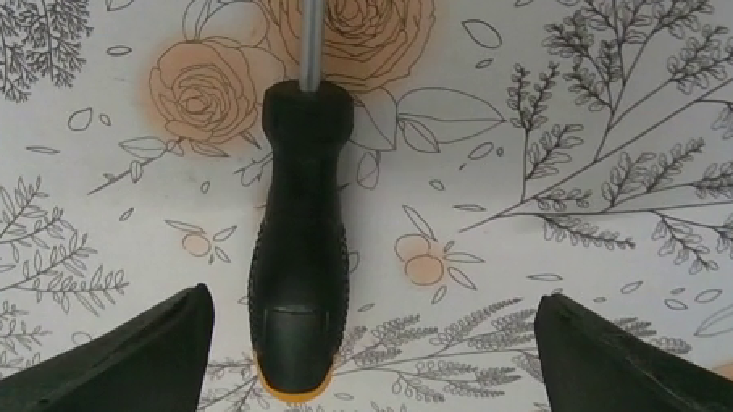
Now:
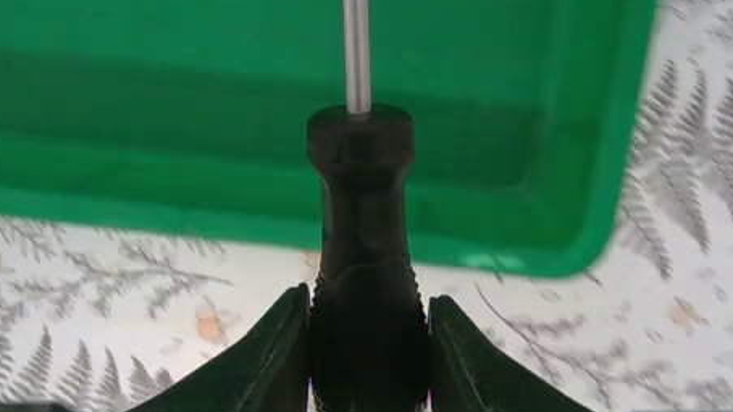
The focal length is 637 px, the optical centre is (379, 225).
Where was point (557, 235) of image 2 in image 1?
out of view
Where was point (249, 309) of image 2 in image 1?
out of view
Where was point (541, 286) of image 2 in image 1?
out of view
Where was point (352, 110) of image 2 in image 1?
moved
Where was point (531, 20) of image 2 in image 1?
out of view
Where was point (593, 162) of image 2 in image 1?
out of view
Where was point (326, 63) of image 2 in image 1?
out of view
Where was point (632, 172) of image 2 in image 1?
out of view
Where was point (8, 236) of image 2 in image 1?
out of view
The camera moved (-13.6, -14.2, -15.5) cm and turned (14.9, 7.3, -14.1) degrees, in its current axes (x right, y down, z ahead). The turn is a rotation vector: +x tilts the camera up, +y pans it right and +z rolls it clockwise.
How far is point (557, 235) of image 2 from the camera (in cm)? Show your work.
Match in image 1: out of view, so can't triangulate
Depth by eye ≈ 22.2 cm
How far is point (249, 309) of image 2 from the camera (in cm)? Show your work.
Match in image 1: out of view, so can't triangulate
Depth by eye ≈ 28.8 cm
